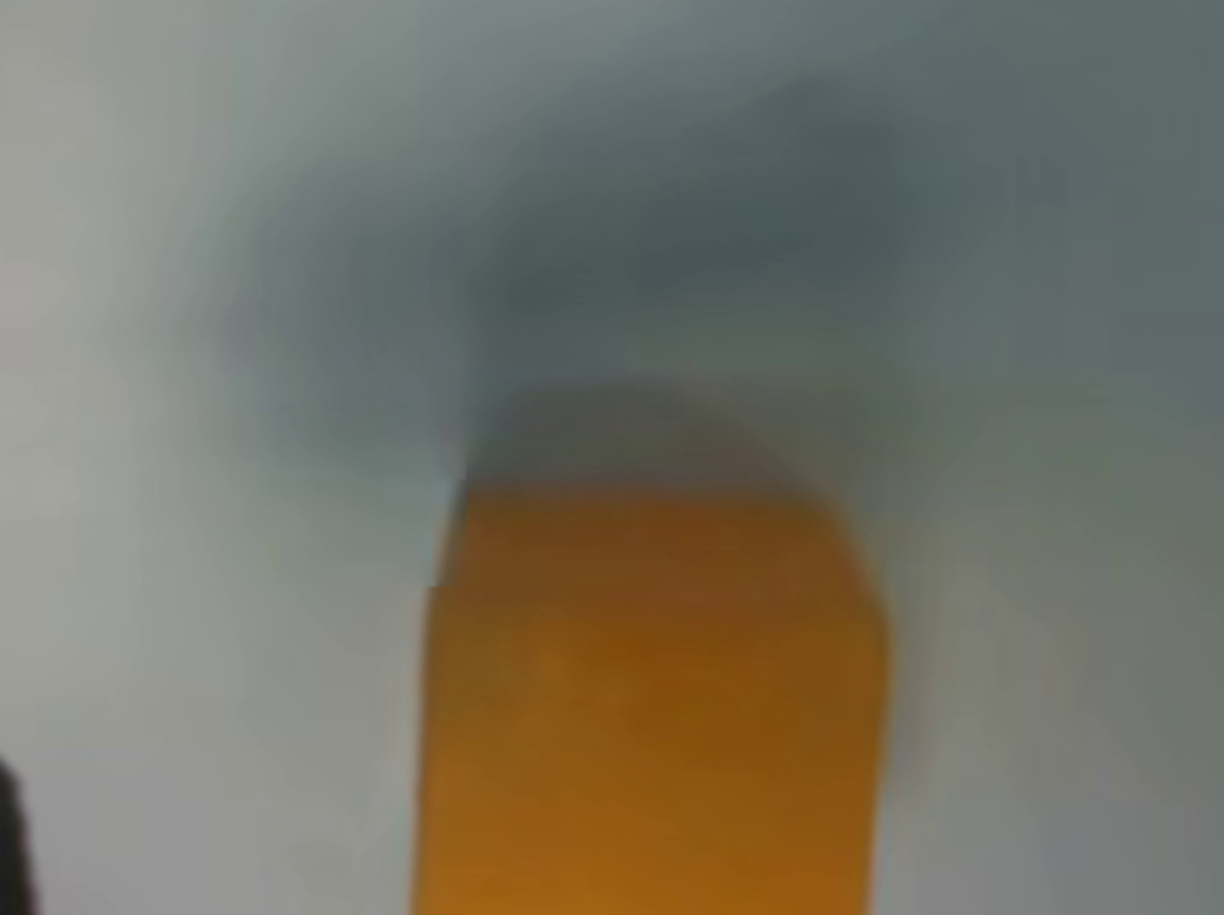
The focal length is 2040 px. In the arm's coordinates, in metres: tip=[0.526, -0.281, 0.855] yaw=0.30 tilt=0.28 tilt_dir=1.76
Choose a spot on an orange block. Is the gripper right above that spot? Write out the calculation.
Orange block: at (648, 752)
Going straight down, the gripper lands at: (678, 613)
Gap right in the image ≈ -0.002 m
Gap up in the image ≈ -0.011 m
Image right, in the arm's axes = (cos(yaw), sin(yaw)) = (cos(0.30), sin(0.30)) = (0.955, 0.296)
Image up, in the arm's axes = (-sin(yaw), cos(yaw)) = (-0.296, 0.955)
Move = gap right × image right + gap up × image up = -0.002 × (0.955, 0.296) + (-0.011) × (-0.296, 0.955) = (0.001, -0.011) m
New position = tip + move = (0.526, -0.281) + (0.001, -0.011) = (0.527, -0.292) m
Distance to move = √(0.001² + (-0.011)²) = 0.011 m
Lined up (within 0.02 m)? 0.011 < 0.02, so yes
